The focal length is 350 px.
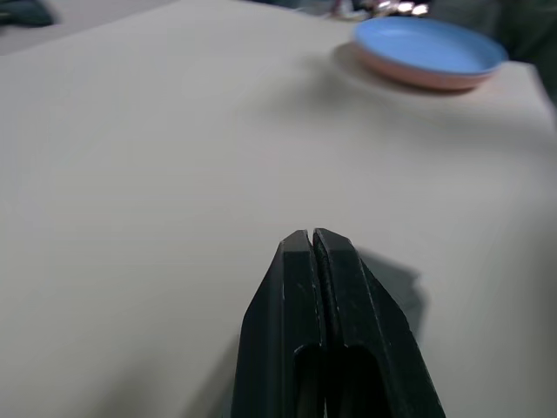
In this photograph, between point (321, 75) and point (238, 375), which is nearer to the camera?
point (238, 375)

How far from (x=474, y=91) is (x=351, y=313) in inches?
17.52

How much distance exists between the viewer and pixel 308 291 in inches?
2.62

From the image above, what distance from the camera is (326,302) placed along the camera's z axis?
2.65 inches

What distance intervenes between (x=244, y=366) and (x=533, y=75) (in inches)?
23.93

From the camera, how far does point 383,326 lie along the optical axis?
62 mm

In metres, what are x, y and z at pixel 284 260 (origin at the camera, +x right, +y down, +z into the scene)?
(0.001, 0.011, 0.074)

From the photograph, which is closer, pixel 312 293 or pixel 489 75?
pixel 312 293

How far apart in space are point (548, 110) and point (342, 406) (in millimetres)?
471

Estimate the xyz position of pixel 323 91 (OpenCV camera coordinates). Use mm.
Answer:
(48, -128, 368)

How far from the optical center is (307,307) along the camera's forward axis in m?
0.06

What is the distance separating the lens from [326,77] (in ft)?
1.31

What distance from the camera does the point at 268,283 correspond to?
0.07 metres

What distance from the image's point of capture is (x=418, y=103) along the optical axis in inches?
14.47

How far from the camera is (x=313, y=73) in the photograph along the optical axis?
0.40m
